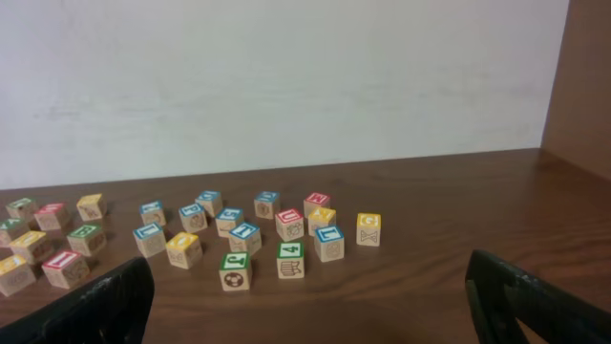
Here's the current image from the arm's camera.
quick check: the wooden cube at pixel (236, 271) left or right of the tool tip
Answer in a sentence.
That's left.
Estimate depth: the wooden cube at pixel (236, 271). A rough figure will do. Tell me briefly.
34 centimetres from the camera.
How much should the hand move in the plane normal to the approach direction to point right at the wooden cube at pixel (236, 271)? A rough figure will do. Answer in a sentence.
Move the gripper 7 centimetres to the left and 17 centimetres down.
